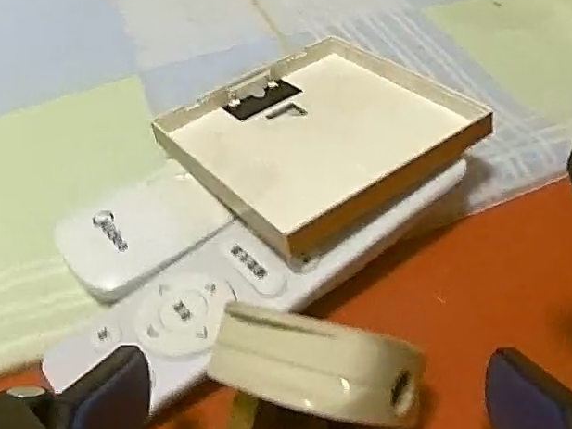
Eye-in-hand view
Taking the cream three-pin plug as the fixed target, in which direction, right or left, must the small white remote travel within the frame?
right
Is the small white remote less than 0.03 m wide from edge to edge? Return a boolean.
false
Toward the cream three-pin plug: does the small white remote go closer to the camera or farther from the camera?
closer
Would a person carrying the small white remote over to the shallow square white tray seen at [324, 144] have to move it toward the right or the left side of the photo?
right
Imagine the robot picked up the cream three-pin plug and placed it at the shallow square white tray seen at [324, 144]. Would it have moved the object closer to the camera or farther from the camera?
farther
